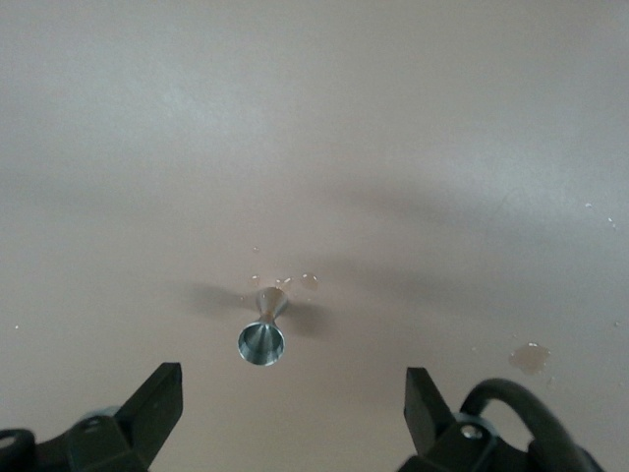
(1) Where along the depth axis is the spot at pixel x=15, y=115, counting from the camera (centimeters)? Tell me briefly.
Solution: Around 44.4 cm.
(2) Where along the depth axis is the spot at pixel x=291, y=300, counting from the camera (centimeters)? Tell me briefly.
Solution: Around 50.3 cm.
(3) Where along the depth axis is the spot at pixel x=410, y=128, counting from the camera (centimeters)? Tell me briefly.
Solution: Around 45.6 cm.
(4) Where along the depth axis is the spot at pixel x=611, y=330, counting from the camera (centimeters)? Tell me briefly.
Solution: Around 52.3 cm.
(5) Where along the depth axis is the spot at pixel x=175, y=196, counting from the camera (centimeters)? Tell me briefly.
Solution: Around 46.9 cm.
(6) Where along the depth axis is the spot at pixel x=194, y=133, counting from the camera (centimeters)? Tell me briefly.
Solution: Around 45.3 cm.
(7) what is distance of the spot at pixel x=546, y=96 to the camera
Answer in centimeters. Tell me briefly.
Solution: 45.1 cm or so.
